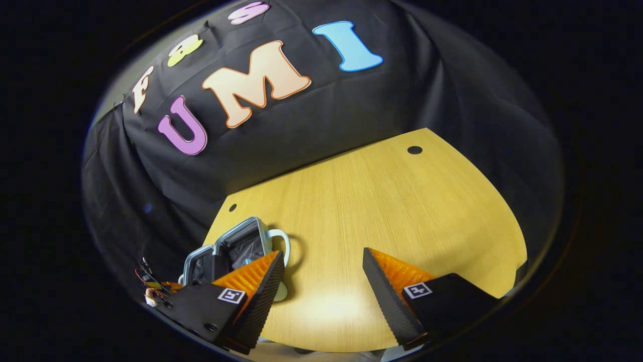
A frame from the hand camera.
closer to viewer the wooden table located at (401, 210) vs point (255, 278): Point (255, 278).
point-to-point distance point (255, 278)–the wooden table located at (401, 210): 38 cm.
closest to lens, point (287, 241) or point (183, 178): Point (287, 241).
viewer distance to point (277, 206): 61 cm.
foreground pick, point (338, 75) vs point (362, 231): Point (362, 231).
sensor-to-point (219, 99) distance: 46 cm.
